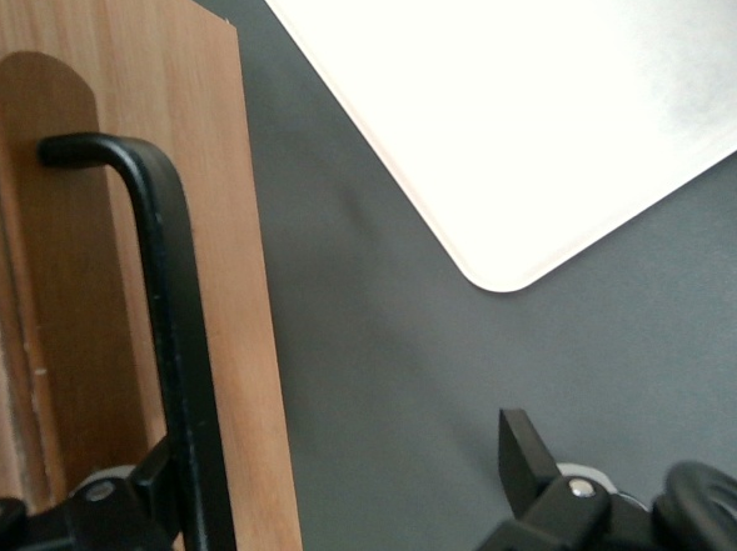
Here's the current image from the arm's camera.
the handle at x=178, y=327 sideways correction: 3.9 cm to the left.
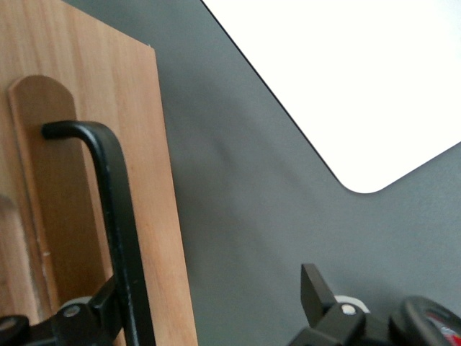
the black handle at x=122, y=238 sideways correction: 3.7 cm to the left.
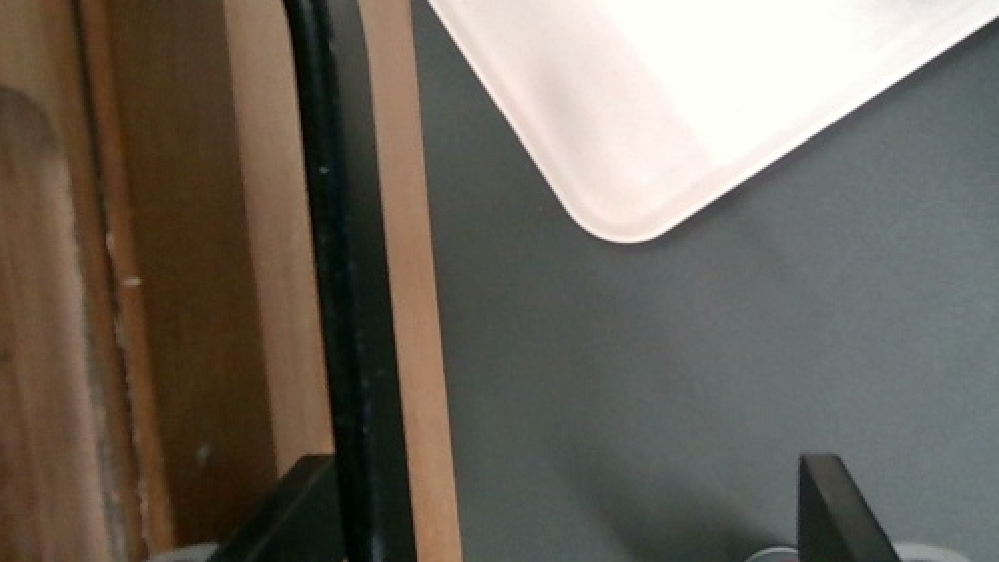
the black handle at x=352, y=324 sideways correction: 3.1 cm to the left.
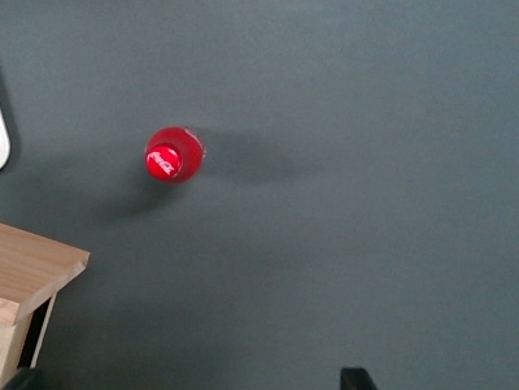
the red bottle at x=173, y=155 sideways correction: 2.8 cm to the left.
